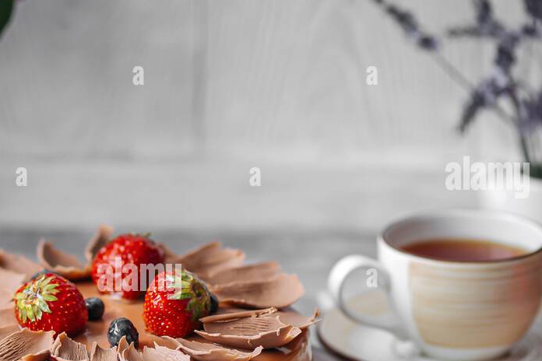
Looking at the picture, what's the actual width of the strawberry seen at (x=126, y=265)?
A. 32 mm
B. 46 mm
A

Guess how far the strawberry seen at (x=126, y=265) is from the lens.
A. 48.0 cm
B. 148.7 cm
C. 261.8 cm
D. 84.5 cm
D

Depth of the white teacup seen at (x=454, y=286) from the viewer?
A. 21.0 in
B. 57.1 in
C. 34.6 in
C

